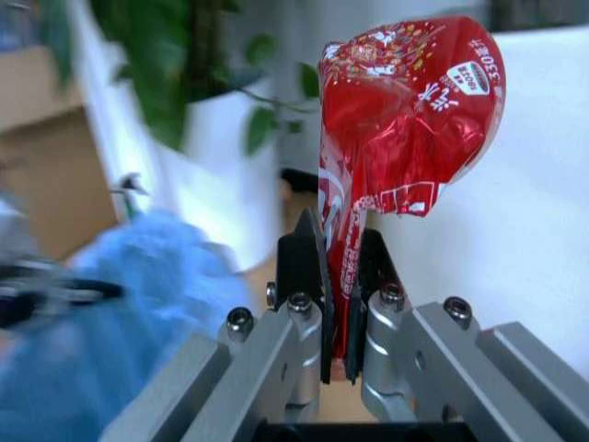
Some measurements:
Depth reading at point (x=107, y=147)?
105.2 cm.
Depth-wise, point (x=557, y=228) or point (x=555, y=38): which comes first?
Point (x=555, y=38).
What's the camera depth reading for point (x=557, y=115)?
27.8 cm.
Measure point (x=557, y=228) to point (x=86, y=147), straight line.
137.2 cm.
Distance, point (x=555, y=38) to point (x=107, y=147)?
119.7 cm.
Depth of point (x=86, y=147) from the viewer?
113.5 cm.
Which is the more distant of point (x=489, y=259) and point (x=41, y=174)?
Point (x=41, y=174).
